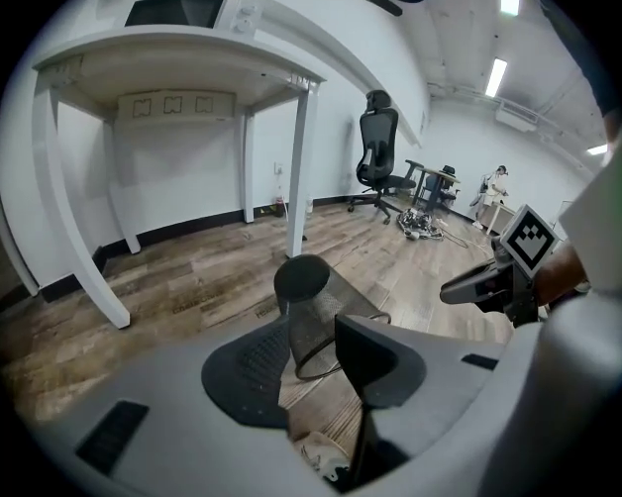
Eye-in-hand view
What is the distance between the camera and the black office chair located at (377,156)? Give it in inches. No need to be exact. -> 46
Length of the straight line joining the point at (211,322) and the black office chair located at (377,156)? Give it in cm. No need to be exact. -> 163
